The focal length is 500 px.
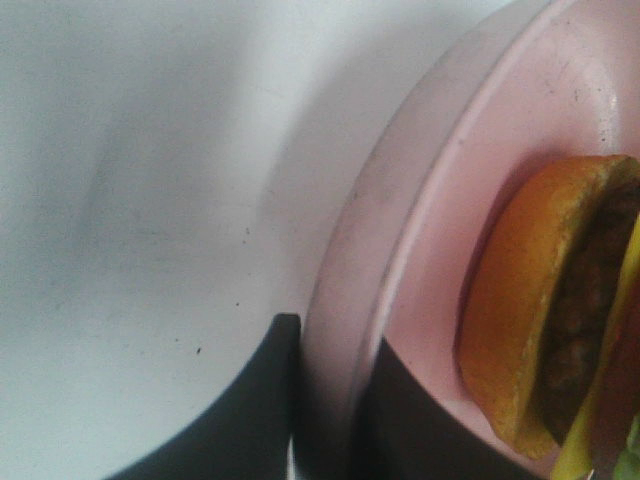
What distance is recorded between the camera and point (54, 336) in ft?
0.393

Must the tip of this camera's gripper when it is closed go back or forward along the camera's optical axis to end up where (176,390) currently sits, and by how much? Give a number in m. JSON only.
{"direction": "forward", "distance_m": 0.023}

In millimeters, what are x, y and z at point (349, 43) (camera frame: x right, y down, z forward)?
(9, -52, 146)

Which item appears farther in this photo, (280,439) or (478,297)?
(478,297)

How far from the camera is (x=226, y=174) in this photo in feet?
0.441

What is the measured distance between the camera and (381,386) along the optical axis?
0.084m

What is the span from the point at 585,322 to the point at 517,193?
0.040 m

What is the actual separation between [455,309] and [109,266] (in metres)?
0.095

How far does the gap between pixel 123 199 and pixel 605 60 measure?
0.450 feet

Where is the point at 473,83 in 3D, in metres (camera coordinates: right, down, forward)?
(0.026, -0.024, 0.087)

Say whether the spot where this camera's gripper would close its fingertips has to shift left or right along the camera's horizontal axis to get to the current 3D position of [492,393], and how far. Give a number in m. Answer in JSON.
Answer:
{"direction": "right", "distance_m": 0.049}

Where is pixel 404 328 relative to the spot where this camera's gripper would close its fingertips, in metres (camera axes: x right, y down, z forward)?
(0.022, -0.003, 0.011)

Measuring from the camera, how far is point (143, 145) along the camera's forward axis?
12.0cm

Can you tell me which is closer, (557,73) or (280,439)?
(280,439)

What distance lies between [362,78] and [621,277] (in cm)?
8.9

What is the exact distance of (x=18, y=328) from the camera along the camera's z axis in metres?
0.115

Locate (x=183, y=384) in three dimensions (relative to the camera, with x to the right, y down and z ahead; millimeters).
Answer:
(-39, 47, 144)

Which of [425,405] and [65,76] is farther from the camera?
[65,76]

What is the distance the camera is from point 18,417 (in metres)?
0.120

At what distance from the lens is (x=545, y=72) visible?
13.5 cm

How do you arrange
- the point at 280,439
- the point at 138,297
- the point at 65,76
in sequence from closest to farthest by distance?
the point at 280,439 → the point at 65,76 → the point at 138,297

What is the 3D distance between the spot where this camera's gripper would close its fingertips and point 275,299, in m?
0.038

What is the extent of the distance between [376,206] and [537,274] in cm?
7.2

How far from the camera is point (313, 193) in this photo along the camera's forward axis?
0.502 ft

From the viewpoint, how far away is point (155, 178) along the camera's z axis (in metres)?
0.124

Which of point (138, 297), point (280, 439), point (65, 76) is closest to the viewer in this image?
point (280, 439)
